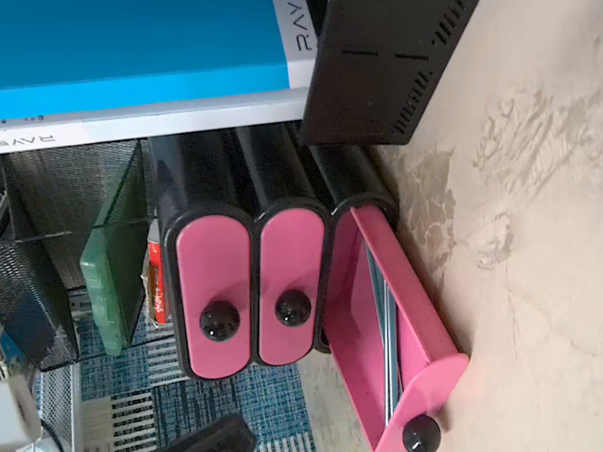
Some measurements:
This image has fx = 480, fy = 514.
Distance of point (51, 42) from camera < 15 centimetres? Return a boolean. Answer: False
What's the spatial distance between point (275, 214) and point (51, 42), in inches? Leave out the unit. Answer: 6.3
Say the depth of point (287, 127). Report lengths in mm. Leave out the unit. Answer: 478
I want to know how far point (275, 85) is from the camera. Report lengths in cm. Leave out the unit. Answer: 34.2
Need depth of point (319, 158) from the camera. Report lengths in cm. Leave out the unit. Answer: 45.1
